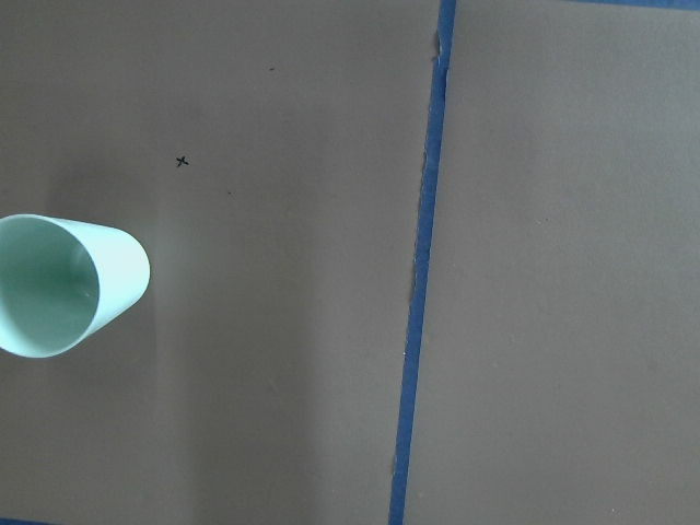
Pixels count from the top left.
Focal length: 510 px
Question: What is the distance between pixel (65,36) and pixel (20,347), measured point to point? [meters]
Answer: 0.203 meters

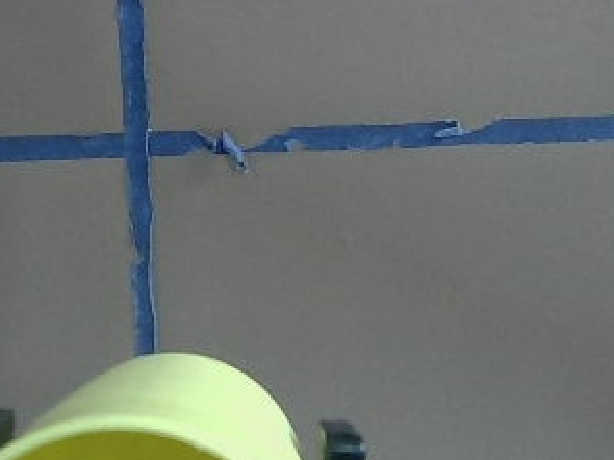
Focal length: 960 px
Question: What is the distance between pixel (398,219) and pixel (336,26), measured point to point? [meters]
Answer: 0.081 meters

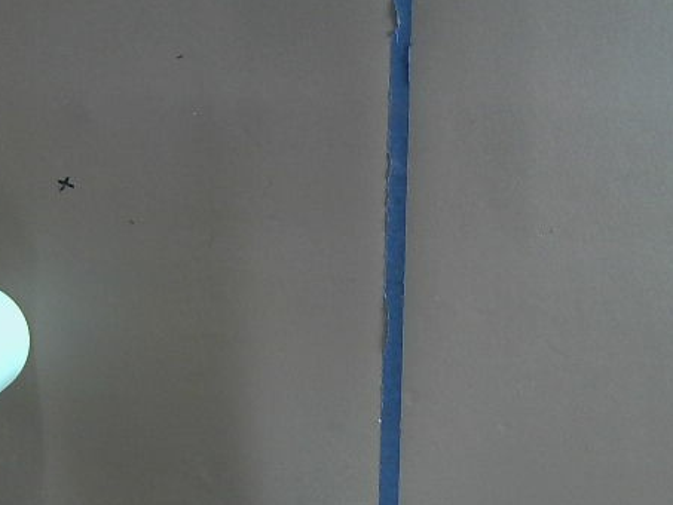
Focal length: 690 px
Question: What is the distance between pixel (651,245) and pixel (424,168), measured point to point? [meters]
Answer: 0.121 meters

